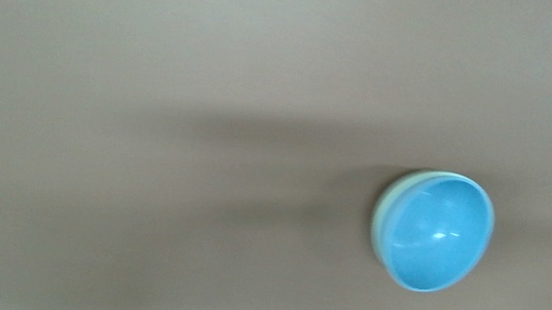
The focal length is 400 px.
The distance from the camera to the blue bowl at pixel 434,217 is 48.9 cm.
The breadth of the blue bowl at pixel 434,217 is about 13.7 cm.
